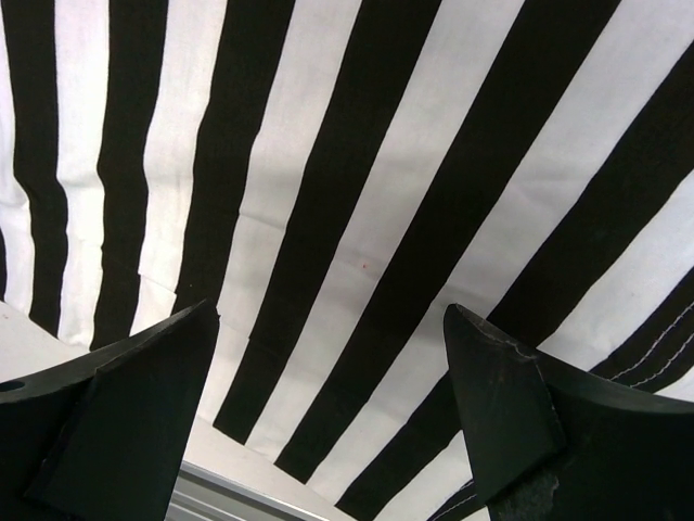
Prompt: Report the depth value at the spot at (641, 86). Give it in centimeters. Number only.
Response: 10.6

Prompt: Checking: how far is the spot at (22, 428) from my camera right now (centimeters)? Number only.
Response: 6.1

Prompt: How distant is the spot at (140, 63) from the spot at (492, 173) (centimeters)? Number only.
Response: 12.2

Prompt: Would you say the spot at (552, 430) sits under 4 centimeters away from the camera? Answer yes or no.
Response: No

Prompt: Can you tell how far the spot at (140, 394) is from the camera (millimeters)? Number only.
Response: 96

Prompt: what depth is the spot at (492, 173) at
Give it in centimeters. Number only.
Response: 12.6

